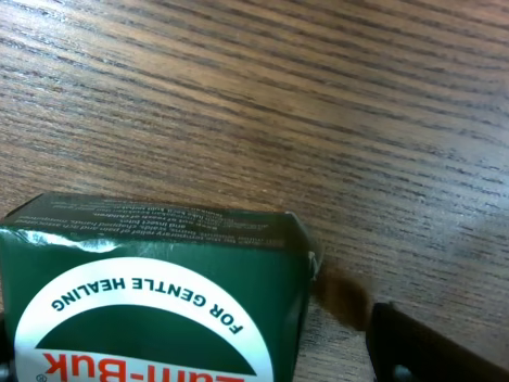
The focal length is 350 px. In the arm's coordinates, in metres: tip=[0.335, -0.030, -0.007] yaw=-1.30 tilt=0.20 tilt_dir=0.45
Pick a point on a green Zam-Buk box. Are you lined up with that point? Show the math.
Green Zam-Buk box: at (154, 289)
Going straight down, the gripper lands at: (202, 320)
Error right in the picture ≈ -0.009 m
Error up in the picture ≈ 0.018 m
Picture right, in the arm's axes = (cos(yaw), sin(yaw)) = (cos(-1.30), sin(-1.30)) = (0.267, -0.964)
Picture up, in the arm's axes = (-sin(yaw), cos(yaw)) = (0.964, 0.267)
Move = error right × picture right + error up × picture up = -0.009 × (0.267, -0.964) + 0.018 × (0.964, 0.267) = (0.015, 0.013) m
Target = tip + move = (0.335, -0.030) + (0.015, 0.013) = (0.350, -0.017) m
Distance to move = √(0.015² + 0.013²) = 0.01985 m
Lined up (within 0.02 m)? 0.01985 < 0.02, so yes
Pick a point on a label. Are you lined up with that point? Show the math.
Label: at (118, 281)
Going straight down, the gripper lands at: (202, 320)
Error right in the picture ≈ -0.017 m
Error up in the picture ≈ 0.020 m
Picture right, in the arm's axes = (cos(yaw), sin(yaw)) = (cos(-1.30), sin(-1.30)) = (0.267, -0.964)
Picture up, in the arm's axes = (-sin(yaw), cos(yaw)) = (0.964, 0.267)
Move = error right × picture right + error up × picture up = -0.017 × (0.267, -0.964) + 0.020 × (0.964, 0.267) = (0.015, 0.022) m
Target = tip + move = (0.335, -0.030) + (0.015, 0.022) = (0.350, -0.008) m
Distance to move = √(0.015² + 0.022²) = 0.027 m
Lined up (within 0.02 m)? 0.027 ≥ 0.02, so no
